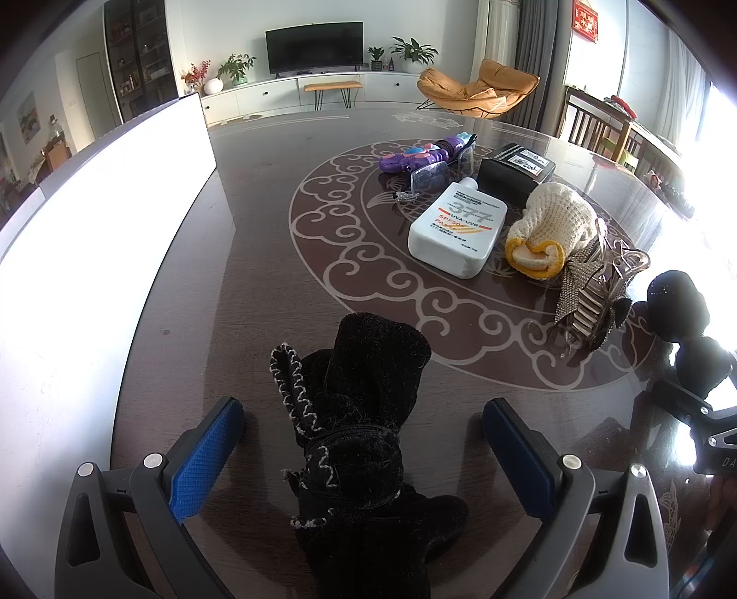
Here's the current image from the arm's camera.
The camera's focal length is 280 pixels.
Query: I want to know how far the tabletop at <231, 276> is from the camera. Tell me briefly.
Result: Depth: 0.164 m.
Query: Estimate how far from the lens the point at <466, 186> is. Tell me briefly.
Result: Estimated at 0.197 m.
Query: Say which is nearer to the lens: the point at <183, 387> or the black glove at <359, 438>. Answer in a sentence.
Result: The black glove at <359, 438> is closer to the camera.
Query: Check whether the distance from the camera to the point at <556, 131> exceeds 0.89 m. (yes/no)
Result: yes
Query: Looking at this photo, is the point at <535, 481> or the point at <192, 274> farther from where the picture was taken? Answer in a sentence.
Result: The point at <192, 274> is the more distant one.
